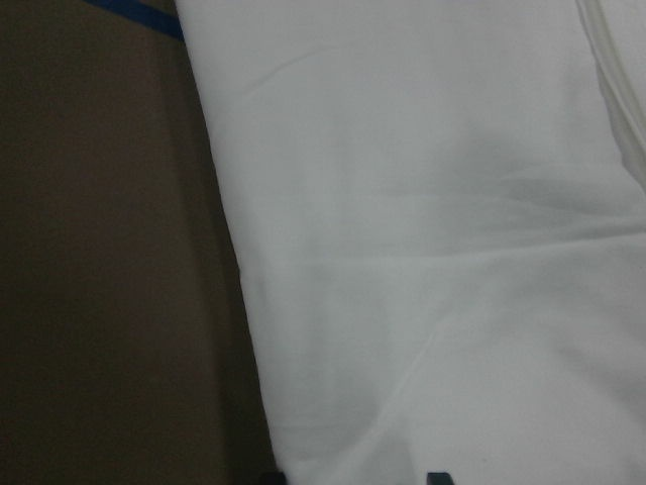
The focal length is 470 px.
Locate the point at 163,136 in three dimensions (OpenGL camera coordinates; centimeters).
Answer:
(-6.2, 4.2, -18.1)

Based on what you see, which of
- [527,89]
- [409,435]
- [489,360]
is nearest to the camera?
[409,435]

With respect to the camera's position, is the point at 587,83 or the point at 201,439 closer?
the point at 201,439

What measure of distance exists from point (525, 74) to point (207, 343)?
219 mm

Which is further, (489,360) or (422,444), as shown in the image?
(489,360)

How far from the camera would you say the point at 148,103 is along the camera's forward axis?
0.600ft

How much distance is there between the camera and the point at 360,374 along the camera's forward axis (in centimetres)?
17.8

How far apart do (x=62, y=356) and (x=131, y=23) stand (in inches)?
5.18

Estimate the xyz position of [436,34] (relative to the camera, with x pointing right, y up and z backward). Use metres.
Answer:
(0.058, 0.109, -0.243)

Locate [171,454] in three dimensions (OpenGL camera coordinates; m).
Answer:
(-0.050, -0.068, -0.153)

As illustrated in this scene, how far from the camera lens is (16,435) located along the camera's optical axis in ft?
0.460

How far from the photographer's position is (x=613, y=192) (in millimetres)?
253

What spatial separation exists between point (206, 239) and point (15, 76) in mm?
90

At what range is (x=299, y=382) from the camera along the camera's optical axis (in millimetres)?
170

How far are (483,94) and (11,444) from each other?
24.6 centimetres

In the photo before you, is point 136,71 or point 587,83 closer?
point 136,71

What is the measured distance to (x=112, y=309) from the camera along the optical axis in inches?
6.27

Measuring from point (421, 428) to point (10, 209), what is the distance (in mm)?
167

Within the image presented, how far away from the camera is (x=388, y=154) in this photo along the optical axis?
8.31 inches

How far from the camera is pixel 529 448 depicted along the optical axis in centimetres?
19.5

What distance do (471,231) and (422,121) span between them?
0.188ft

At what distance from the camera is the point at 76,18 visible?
0.600ft

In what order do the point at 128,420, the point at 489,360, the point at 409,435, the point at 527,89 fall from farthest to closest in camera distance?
the point at 527,89 > the point at 489,360 > the point at 409,435 > the point at 128,420
